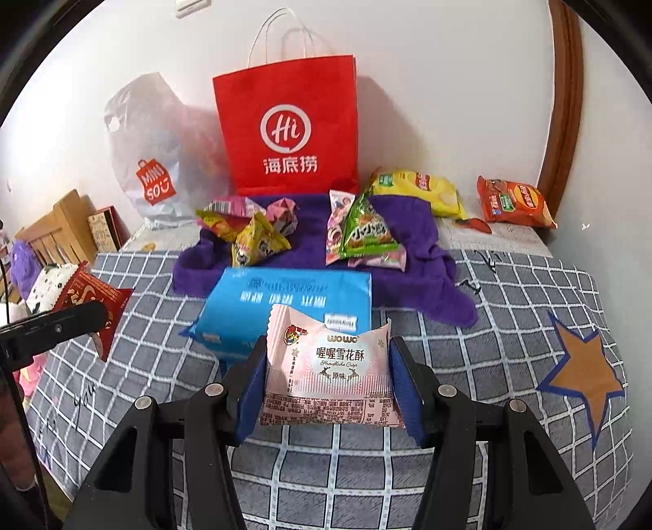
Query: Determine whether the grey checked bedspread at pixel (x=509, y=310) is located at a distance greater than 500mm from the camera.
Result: No.
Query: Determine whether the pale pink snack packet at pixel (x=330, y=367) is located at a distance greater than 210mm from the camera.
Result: No.
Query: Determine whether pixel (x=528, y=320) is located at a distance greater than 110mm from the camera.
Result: Yes.
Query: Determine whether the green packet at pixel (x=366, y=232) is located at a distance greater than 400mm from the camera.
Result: No.
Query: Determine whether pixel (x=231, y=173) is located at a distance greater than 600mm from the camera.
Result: No.
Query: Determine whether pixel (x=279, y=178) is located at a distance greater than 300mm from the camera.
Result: Yes.
